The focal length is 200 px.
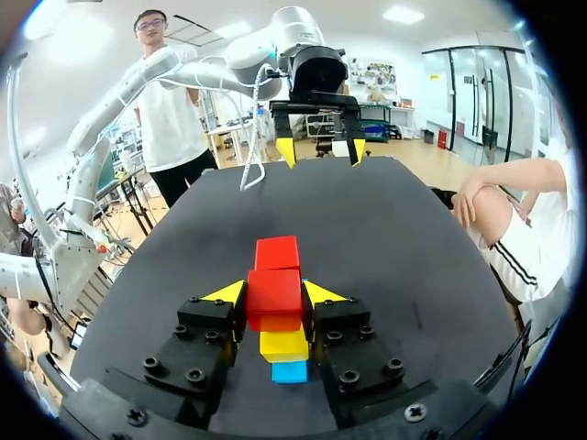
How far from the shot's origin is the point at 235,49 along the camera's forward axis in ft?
0.918

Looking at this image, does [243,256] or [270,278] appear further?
[243,256]

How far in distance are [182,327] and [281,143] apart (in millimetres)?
225

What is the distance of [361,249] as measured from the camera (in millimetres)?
270

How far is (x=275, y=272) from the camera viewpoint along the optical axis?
0.356 feet

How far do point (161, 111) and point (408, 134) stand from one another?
15.391ft

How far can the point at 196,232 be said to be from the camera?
0.364 metres

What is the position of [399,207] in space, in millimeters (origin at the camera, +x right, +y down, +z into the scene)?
(238, -12, 339)

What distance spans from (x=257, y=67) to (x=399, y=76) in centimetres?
473.3

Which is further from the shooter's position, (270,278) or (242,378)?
(242,378)

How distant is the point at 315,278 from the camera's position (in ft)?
0.797

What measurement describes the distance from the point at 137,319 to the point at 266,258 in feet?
0.836

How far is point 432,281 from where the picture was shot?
19.1 cm

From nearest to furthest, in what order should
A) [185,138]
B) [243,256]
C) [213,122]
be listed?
[243,256], [185,138], [213,122]

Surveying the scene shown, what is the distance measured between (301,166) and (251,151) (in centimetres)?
25.9

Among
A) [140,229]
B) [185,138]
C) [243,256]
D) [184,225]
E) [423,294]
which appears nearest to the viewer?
[423,294]

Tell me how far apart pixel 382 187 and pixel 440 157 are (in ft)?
11.751

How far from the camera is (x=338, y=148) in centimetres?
235.2

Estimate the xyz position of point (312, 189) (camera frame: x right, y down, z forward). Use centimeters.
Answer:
(7.2, -5.6, 44.4)

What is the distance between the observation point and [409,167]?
2.292 metres

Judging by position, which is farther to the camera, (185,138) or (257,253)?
(185,138)

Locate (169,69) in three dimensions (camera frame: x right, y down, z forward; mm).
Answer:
(-374, -483, 431)

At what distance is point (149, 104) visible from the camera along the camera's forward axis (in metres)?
0.634
